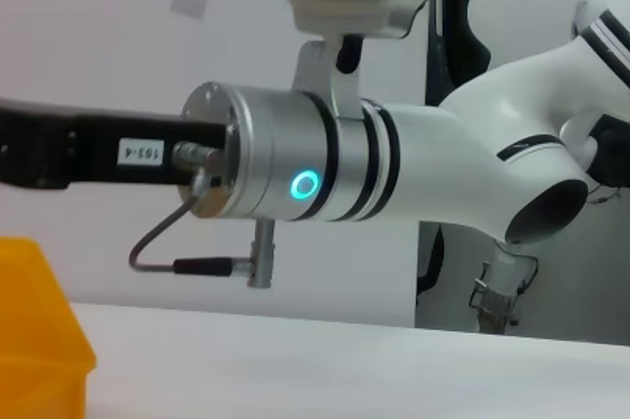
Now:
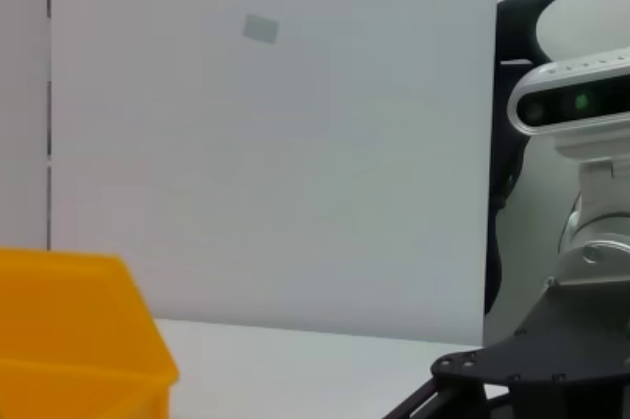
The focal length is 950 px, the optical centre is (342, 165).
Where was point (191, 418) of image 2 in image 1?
[113, 405]
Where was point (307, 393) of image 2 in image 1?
[235, 378]
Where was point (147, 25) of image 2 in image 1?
[70, 0]
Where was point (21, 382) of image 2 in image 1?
out of view
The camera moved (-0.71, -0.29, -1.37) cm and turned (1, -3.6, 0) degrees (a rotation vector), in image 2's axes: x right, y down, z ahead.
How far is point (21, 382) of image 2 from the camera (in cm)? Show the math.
Same point in image 1: out of view, so can't triangulate
Depth ≈ 50.8 cm
